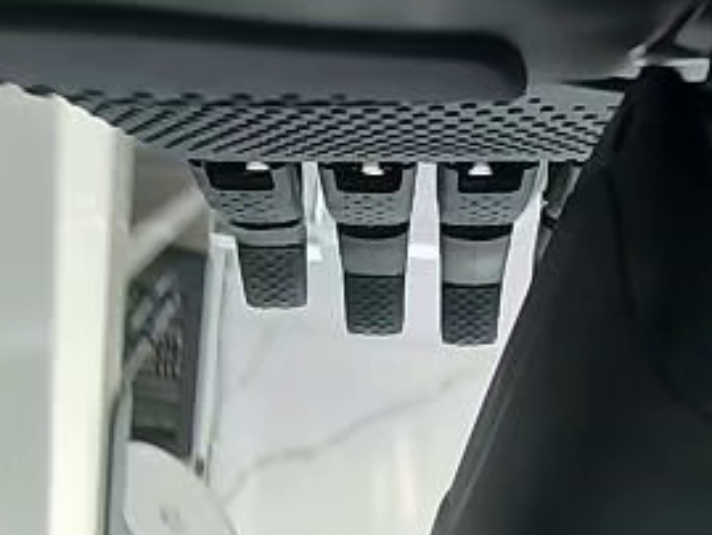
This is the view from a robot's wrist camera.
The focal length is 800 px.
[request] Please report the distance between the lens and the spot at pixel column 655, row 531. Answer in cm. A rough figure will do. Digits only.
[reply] 6
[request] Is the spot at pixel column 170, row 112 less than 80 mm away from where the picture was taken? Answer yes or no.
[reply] no
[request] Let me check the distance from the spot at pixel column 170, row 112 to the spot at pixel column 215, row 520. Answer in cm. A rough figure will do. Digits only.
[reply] 59
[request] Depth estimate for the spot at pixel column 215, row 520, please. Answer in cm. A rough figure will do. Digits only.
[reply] 64
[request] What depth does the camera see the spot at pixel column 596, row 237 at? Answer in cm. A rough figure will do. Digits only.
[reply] 6
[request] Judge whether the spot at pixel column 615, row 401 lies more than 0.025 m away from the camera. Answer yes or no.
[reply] yes
